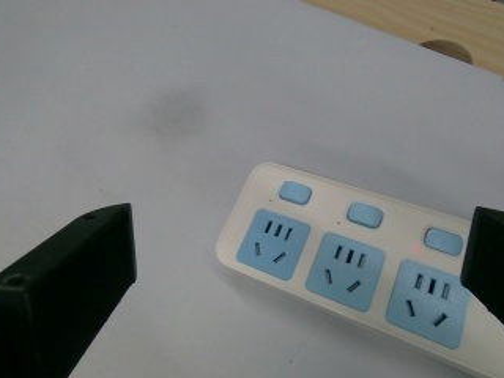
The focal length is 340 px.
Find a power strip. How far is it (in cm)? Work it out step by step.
Pixel: (347, 248)
Opposite edges: (370, 328), (423, 208)
Size in pixels = sqrt((423 - 370)**2 + (328 - 208)**2) = 131 px
True size ~ 6.9 cm
Depth = focal length * true size / size in pixels = 340 * 6.9 / 131 = 17.9 cm
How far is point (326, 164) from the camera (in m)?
0.239
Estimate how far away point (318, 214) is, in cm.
19.5
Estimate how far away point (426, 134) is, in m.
0.234
